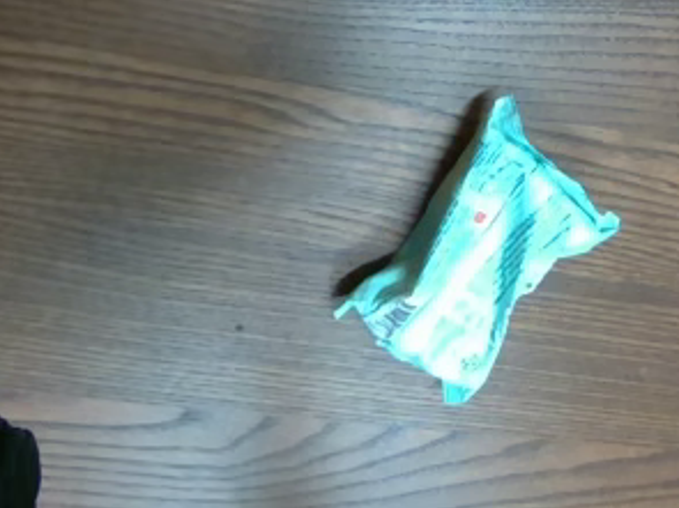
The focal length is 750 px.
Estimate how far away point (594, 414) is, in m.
0.388
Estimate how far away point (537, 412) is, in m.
0.383
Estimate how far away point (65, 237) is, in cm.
32.5
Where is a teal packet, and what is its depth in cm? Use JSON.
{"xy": [512, 217], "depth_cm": 31.2}
